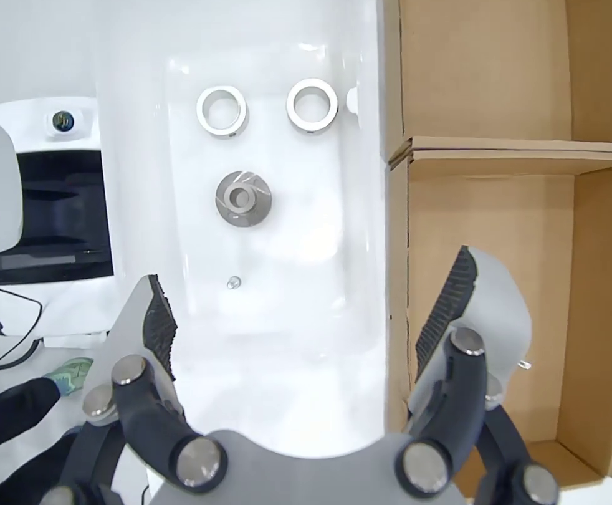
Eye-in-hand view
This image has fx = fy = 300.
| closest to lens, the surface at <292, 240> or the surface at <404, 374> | The surface at <404, 374> |
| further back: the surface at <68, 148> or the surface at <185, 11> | The surface at <68, 148> |
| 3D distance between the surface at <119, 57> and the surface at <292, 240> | 26cm |
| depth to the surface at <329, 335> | 32cm |
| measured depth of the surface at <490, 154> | 24cm |
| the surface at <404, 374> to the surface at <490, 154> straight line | 21cm |
